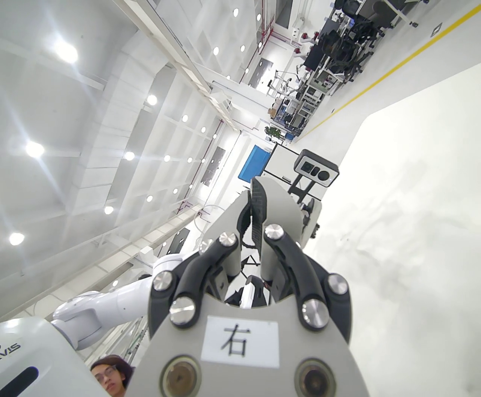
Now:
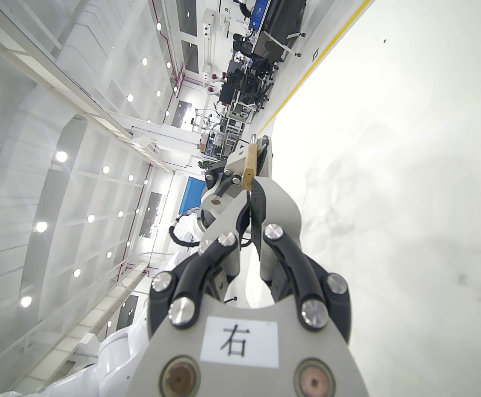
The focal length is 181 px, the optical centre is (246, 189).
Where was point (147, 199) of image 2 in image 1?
[212, 152]
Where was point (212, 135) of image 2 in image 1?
[286, 101]
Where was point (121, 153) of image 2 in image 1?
[199, 105]
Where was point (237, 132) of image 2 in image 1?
[314, 103]
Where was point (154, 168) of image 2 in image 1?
[224, 124]
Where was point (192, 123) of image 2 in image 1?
[269, 85]
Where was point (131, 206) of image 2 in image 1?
[199, 155]
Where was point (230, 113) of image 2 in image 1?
[312, 80]
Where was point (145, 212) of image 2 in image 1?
[209, 164]
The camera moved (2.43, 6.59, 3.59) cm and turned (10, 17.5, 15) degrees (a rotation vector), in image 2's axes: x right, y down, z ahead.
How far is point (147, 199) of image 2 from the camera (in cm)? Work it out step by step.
In image 1: (212, 152)
Lens distortion: small
With the camera's turn undone = (212, 152) rotated by (-10, -17.5, -15) degrees = (145, 200)
Disparity in x = 145 − 147 = -2 px, too small to triangulate
Depth by eye ≈ 607.0 cm
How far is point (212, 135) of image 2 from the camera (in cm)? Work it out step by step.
In image 1: (286, 101)
Lens distortion: small
With the camera's turn undone = (286, 101) rotated by (-10, -17.5, -15) degrees = (211, 138)
Disparity in y = 138 − 135 = 3 px, too small to triangulate
Depth by eye ≈ 559.6 cm
